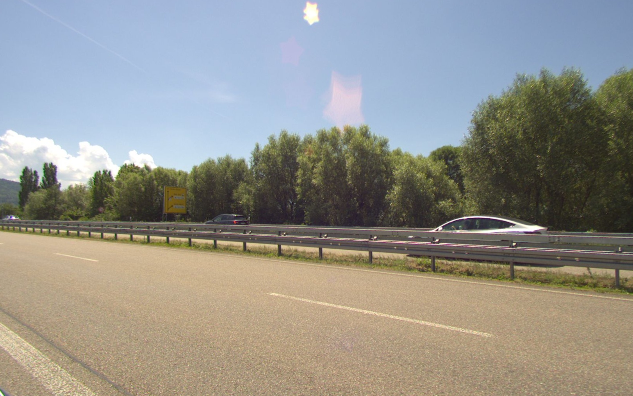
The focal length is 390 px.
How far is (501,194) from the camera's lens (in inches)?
1080

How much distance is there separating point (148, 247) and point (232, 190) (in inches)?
1448

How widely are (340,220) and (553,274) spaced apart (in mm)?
23805

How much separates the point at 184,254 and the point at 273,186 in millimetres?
23845

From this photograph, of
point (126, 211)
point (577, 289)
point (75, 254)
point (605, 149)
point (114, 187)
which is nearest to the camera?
point (577, 289)

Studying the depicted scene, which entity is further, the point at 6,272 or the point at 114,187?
the point at 114,187

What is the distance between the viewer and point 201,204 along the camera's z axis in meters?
50.5

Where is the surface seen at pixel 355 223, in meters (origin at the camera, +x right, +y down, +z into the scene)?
(3.14, 1.96, 31.37)

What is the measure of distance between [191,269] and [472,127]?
80.4ft

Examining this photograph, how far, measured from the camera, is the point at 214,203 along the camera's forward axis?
51.4 metres

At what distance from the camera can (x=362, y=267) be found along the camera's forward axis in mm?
10938

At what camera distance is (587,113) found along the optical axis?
24.9m

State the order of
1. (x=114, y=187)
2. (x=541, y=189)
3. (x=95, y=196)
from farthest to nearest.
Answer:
(x=95, y=196)
(x=114, y=187)
(x=541, y=189)

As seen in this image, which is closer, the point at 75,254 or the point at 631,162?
the point at 75,254

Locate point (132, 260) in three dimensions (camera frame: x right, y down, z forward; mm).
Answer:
(-6000, 1988, 12668)

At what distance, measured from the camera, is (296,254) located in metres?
14.0

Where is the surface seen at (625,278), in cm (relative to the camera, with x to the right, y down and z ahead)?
(674, 170, 846)

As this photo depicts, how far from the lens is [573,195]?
27.1 m

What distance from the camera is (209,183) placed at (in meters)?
52.3

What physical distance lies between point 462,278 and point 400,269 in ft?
6.13

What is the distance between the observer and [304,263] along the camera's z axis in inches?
464

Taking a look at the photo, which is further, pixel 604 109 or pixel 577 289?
pixel 604 109

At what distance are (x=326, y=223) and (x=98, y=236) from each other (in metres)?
17.4
